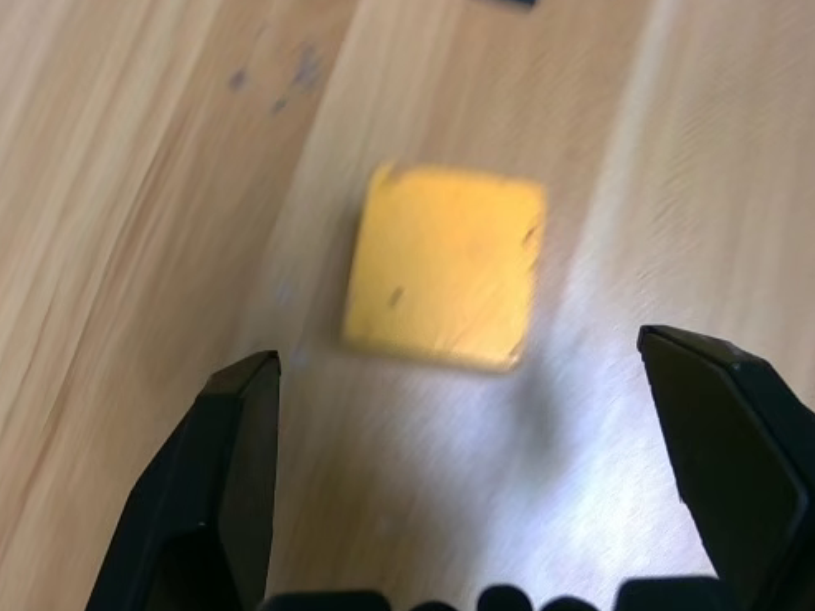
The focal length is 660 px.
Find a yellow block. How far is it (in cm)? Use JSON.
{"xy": [442, 278], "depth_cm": 14.3}
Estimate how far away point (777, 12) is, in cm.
18.8
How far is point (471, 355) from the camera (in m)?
0.14
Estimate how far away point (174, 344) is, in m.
0.18
